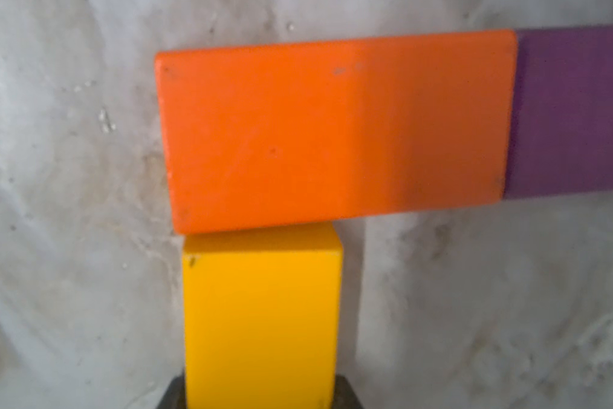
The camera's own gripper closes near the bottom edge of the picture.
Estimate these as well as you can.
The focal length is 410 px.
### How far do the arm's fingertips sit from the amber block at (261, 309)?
3.2 centimetres

